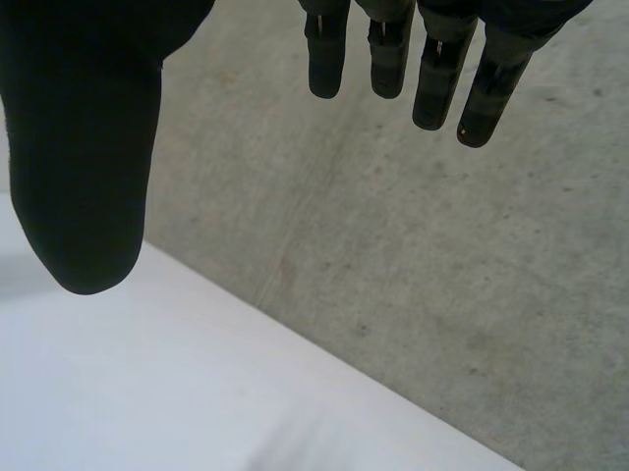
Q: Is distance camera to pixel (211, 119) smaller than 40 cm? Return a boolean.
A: false
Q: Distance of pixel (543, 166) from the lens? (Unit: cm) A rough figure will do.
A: 61
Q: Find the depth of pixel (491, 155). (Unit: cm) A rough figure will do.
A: 64
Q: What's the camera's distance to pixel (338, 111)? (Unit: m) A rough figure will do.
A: 0.72
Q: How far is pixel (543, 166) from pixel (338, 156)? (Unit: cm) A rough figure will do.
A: 34
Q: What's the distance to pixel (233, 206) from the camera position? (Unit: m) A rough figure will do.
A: 0.80
